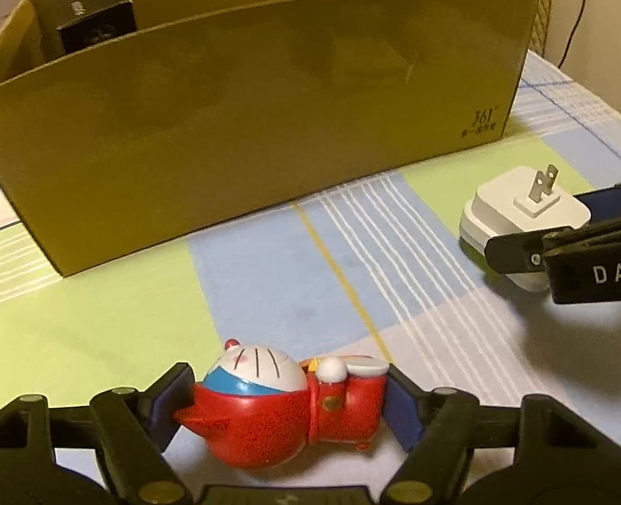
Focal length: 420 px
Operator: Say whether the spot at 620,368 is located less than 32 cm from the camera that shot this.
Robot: Yep.
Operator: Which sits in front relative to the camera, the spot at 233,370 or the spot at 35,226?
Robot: The spot at 233,370.
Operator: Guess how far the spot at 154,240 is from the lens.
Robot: 23.6 cm.
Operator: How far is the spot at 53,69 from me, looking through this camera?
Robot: 13.9 cm.
